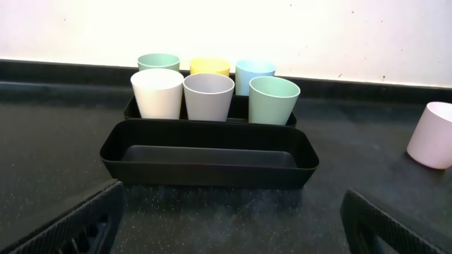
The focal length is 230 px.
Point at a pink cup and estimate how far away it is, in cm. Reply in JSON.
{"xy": [434, 135], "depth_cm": 32.8}
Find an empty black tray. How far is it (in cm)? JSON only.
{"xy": [208, 155], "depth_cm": 33.6}
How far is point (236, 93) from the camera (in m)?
0.45
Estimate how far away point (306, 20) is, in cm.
43.9
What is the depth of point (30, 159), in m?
0.31
